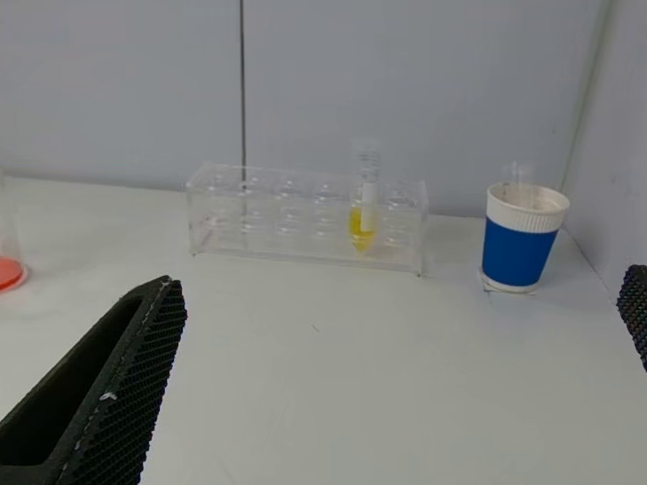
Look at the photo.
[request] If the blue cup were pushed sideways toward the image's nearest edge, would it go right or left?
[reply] right
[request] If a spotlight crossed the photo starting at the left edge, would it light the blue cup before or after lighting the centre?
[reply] after
